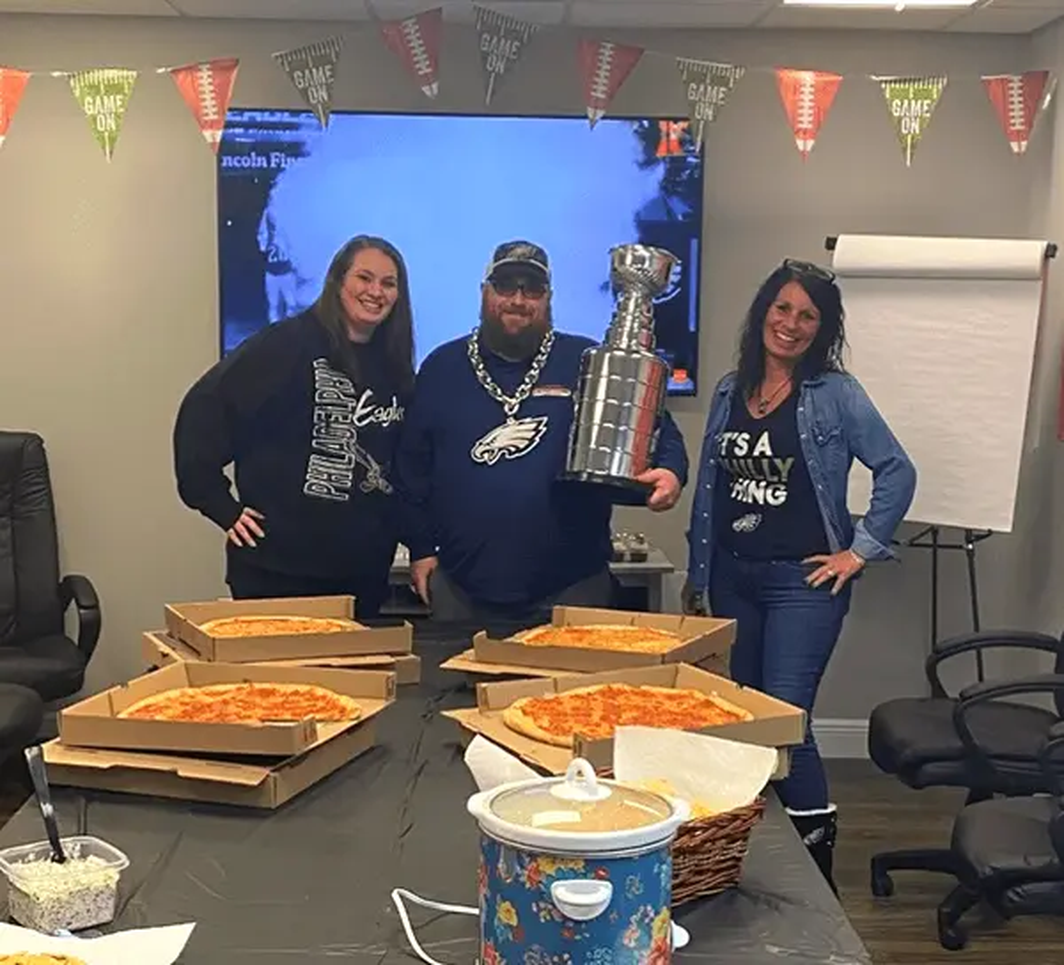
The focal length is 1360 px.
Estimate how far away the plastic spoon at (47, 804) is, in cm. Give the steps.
Opposite edges: (32, 746), (57, 863)
Real size parallel to the image plane ≈ 13.5 cm
Apparent size = sqrt((57 - 32)^2 + (863 - 746)^2) = 120 px
Distance = focal length * real size / apparent size = 1360 * 13.5 / 120 = 153.0 cm
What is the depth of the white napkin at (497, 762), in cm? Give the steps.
Opposite edges: (472, 738), (537, 778)
Real size parallel to the image plane ≈ 8.4 cm
Apparent size = sqrt((537 - 472)^2 + (778 - 738)^2) = 76 px
Distance = focal length * real size / apparent size = 1360 * 8.4 / 76 = 150.3 cm
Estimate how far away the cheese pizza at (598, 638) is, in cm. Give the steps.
Opposite edges: (523, 632), (684, 642)
Real size parallel to the image plane ≈ 29.3 cm
Apparent size = sqrt((684 - 523)^2 + (642 - 632)^2) = 161 px
Distance = focal length * real size / apparent size = 1360 * 29.3 / 161 = 247.5 cm
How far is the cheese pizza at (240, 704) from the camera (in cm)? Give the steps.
Opposite edges: (124, 709), (361, 709)
Real size parallel to the image plane ≈ 34.8 cm
Apparent size = 361 - 124 = 237 px
Distance = focal length * real size / apparent size = 1360 * 34.8 / 237 = 199.7 cm
